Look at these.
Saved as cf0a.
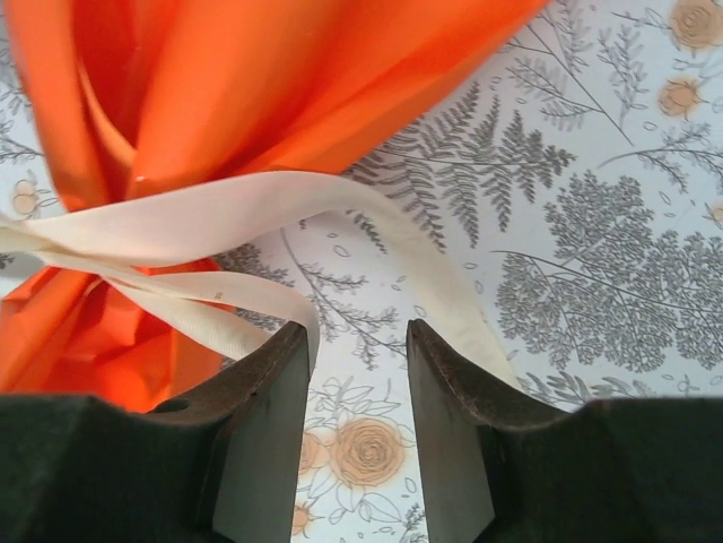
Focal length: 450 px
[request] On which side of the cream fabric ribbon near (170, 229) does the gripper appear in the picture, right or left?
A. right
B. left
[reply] A
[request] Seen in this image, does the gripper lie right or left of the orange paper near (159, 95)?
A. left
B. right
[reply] B
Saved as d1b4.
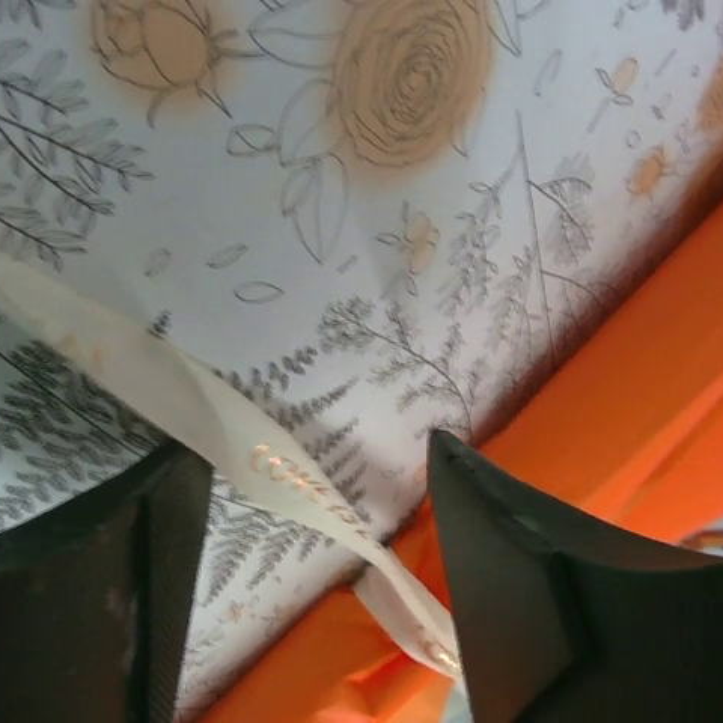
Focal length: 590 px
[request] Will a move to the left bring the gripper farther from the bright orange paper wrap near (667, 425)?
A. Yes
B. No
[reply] A
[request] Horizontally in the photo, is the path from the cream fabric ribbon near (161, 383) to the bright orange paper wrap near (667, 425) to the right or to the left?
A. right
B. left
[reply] A
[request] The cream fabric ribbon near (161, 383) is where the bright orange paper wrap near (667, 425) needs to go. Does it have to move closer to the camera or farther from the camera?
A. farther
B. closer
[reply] B
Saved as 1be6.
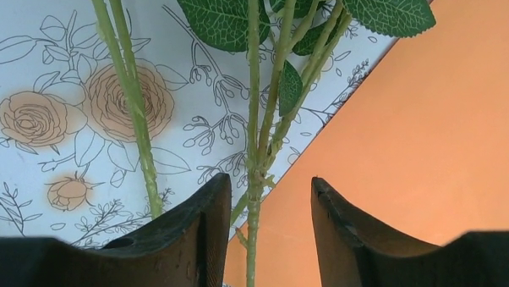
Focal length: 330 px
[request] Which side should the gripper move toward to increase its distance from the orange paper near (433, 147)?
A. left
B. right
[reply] A
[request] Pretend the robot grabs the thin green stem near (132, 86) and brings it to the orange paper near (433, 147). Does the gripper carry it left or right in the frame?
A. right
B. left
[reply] A
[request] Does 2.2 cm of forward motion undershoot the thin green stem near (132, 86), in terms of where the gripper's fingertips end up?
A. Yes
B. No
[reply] A
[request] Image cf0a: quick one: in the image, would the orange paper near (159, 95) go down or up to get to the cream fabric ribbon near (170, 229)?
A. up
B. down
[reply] B
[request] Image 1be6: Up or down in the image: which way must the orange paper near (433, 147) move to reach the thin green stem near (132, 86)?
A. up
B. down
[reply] A
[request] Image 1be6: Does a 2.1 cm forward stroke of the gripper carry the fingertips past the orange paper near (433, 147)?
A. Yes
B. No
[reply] B
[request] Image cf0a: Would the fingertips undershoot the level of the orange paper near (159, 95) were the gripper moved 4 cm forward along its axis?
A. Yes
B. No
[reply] A
